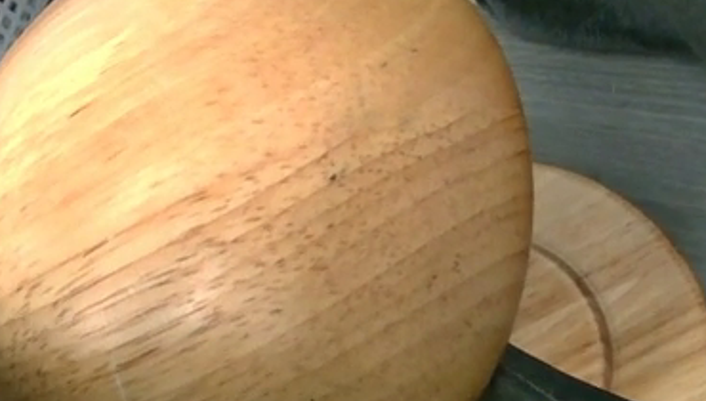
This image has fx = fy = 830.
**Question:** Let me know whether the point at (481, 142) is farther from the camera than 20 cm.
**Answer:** no

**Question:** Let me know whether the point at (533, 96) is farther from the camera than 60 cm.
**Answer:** no

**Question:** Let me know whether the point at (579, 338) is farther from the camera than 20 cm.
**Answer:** yes

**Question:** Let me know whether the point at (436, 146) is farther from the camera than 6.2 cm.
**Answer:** yes

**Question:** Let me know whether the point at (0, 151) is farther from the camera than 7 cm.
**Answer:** yes

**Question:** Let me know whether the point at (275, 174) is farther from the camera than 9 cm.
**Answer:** yes

